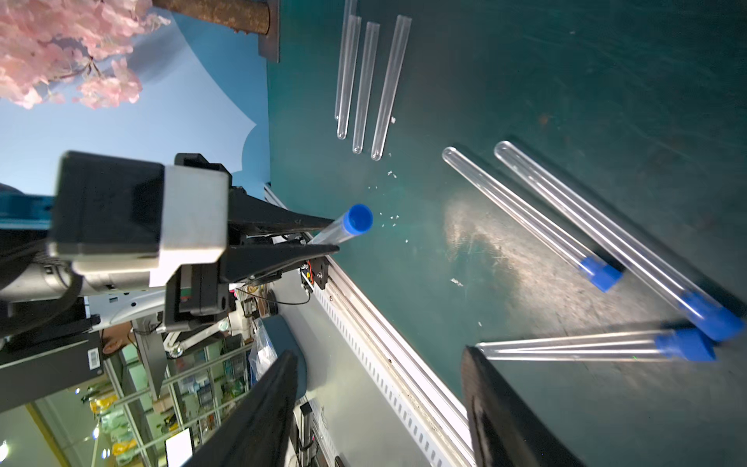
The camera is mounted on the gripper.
I need to line up with the blue stopper seen at 670,346. How far sideways? Give it in cm.
Answer:
right: 17.2
How much approach distance remains between the fingertips and the test tube seen at 579,257? Give it in cm. Number only.
Answer:
9.5
For alignment with the test tube seen at 579,257, what lateral step should the arm take? Give it in cm.
Answer:
right: 14.6
How far forward of the tool tip is the blue stopper seen at 670,346, along the tool axis? Give it in cm. Number only.
Answer:
4.5
